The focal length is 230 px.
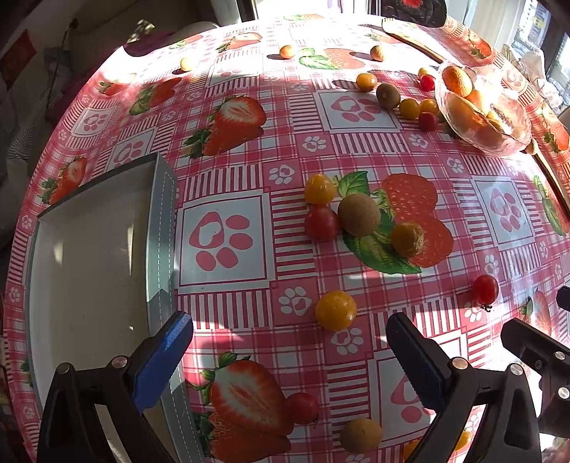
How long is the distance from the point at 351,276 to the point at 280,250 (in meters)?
0.049

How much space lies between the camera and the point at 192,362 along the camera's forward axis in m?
0.129

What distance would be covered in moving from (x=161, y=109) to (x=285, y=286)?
0.271 m

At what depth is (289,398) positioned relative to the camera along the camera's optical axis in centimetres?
10.9

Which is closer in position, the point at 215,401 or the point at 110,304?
the point at 215,401

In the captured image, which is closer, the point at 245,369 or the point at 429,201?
the point at 245,369

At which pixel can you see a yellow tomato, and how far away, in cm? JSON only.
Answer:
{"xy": [335, 310], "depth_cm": 11.7}

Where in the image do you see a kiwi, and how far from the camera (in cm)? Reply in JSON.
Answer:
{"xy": [359, 213], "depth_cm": 13.4}

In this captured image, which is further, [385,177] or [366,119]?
[366,119]

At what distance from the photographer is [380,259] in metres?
0.142

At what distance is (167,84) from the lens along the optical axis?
27.1cm

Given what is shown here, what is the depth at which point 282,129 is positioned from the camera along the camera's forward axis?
19.5 centimetres

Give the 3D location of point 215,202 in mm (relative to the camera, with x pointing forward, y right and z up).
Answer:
(171, -52, 23)

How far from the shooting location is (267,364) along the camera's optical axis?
0.126 m

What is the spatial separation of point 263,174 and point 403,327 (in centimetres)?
14.3

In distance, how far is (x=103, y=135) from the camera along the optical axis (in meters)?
0.250

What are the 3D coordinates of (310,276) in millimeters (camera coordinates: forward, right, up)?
(144, 16, -28)

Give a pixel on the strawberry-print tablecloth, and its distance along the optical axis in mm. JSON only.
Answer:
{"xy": [226, 244], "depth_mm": 158}

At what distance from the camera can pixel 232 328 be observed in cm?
13.6

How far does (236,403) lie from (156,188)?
15.4 centimetres

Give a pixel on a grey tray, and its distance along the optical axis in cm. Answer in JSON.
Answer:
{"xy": [93, 260], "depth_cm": 16.3}

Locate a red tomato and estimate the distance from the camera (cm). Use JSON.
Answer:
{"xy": [321, 222], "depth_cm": 13.8}
